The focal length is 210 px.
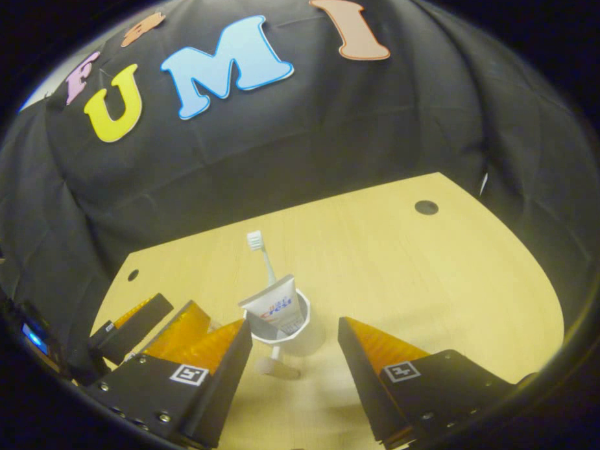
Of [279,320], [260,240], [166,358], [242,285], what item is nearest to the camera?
[166,358]

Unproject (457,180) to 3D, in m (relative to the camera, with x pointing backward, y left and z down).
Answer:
(-0.561, -0.554, -0.182)

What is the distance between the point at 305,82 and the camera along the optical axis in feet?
1.36

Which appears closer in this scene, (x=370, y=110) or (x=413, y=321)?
(x=413, y=321)

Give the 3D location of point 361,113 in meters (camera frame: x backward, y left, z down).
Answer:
(-0.468, -0.167, -0.343)

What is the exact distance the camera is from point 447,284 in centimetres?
24.9

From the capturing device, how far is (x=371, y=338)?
10.4 cm

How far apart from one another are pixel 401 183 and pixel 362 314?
42.3 cm

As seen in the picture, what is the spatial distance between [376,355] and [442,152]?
2.260ft

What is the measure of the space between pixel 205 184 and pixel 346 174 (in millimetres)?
425

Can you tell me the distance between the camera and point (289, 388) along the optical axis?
0.19 metres

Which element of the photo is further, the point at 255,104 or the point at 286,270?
the point at 255,104

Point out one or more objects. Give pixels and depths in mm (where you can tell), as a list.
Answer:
- toothpaste (277, 304): 151 mm
- toothbrush (263, 254)
- wooden desktop (399, 270): 304 mm
- cup (285, 329)

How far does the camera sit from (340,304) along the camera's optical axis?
288 mm

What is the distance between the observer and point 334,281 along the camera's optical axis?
1.071ft

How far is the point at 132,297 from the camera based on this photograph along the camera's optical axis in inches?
16.04

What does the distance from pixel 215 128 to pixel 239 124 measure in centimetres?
7.0

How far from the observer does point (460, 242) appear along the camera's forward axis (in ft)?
0.99
